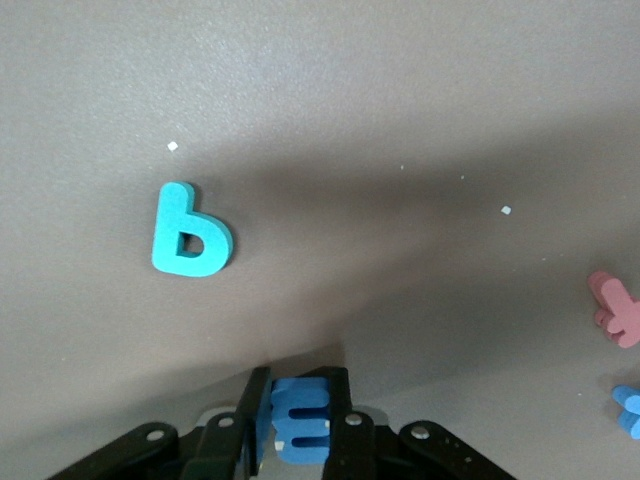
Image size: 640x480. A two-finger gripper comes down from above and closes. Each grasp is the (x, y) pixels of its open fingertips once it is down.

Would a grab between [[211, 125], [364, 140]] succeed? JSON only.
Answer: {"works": false, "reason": "misses"}

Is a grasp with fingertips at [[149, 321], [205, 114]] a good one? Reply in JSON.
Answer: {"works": true}

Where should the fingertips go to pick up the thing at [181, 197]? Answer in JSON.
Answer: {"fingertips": [[127, 223], [263, 232]]}

